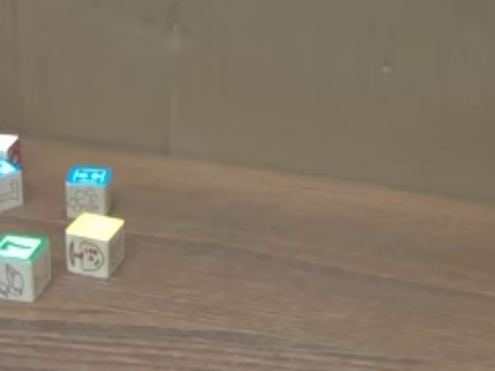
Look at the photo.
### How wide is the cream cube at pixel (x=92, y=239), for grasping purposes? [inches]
approx. 1.4 in

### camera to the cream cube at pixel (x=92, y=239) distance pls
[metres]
approx. 0.432 m

